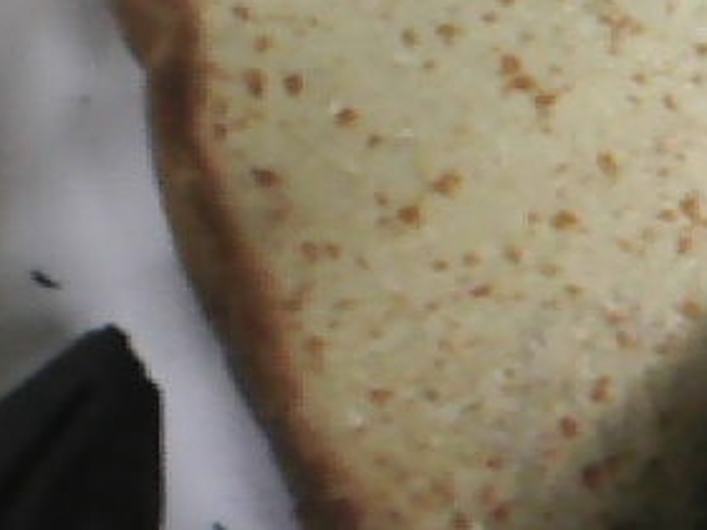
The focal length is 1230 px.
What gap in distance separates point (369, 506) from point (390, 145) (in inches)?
1.37

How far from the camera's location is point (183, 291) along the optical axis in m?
0.145

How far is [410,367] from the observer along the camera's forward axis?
0.121 m

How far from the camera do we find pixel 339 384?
0.396 feet

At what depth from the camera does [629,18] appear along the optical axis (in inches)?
4.99

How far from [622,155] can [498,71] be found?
0.015 m

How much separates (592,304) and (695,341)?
1.2cm

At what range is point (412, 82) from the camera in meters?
0.124

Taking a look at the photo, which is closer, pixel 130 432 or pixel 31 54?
pixel 130 432

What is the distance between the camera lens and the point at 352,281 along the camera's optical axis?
0.398 feet

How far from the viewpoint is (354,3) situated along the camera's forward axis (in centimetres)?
12.4

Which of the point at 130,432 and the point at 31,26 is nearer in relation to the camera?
the point at 130,432

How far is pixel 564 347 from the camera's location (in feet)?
0.402

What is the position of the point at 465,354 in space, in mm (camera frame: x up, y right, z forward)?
(-9, 11, 121)

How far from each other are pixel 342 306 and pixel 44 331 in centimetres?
3.7

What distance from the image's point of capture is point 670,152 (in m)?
0.126

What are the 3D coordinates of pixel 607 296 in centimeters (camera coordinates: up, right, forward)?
(-0.3, 2.6, 12.4)

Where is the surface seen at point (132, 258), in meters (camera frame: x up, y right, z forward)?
(0.001, -0.025, 0.144)

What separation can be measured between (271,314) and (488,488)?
0.088ft

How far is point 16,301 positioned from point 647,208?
0.221 ft
